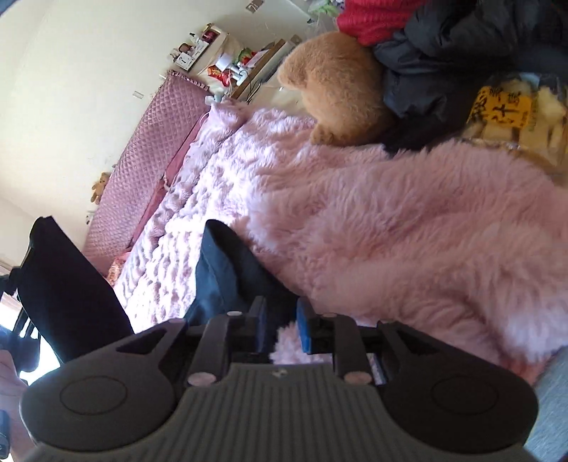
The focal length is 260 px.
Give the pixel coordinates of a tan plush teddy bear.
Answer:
(337, 92)

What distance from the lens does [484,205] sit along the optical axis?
0.416 feet

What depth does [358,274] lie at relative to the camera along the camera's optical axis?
15.0 cm

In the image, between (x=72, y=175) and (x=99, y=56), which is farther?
(x=72, y=175)

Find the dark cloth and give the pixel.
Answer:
(67,291)

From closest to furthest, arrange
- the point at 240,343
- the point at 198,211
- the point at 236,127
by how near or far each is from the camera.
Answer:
1. the point at 240,343
2. the point at 198,211
3. the point at 236,127

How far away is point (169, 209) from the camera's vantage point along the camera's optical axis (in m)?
0.955

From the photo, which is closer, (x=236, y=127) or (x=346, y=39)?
(x=346, y=39)

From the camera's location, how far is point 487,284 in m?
0.093

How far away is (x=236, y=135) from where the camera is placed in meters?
0.759

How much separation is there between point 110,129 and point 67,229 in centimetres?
118.4

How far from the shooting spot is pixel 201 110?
1879mm

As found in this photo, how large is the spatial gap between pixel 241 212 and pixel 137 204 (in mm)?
2103

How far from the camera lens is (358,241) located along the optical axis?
180 millimetres

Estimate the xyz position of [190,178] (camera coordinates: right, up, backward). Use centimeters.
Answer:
(-33.0, 22.2, -91.7)

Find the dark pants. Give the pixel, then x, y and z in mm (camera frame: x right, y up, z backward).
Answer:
[227, 269], at (-57, -33, -280)

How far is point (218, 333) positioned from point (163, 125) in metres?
2.235

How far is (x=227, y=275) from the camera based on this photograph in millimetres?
277

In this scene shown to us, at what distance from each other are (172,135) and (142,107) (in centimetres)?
51.9

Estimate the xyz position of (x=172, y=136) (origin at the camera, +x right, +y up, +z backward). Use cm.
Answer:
(-87.6, 83.2, -191.9)

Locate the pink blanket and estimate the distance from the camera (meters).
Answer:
(408, 248), 0.150 meters
